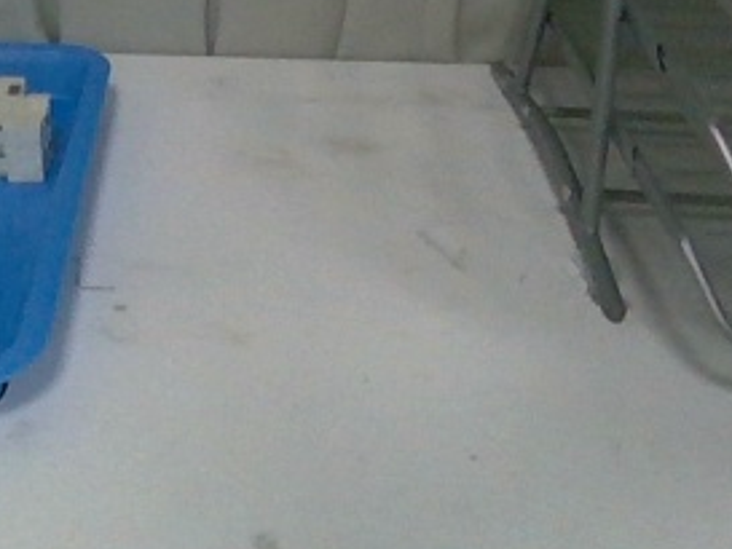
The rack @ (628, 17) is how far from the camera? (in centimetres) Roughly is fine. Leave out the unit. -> 52
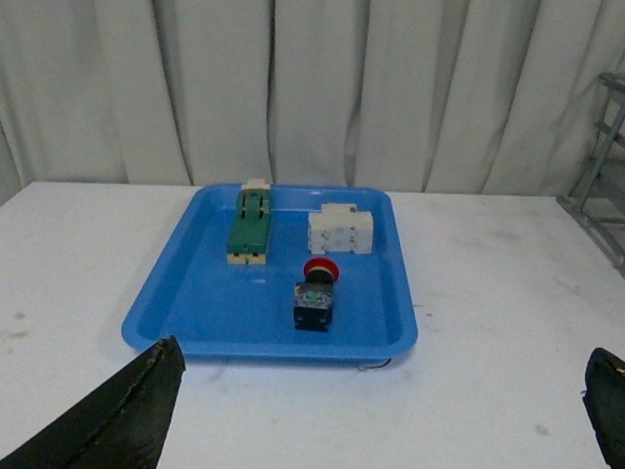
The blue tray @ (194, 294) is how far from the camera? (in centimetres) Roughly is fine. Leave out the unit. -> 53
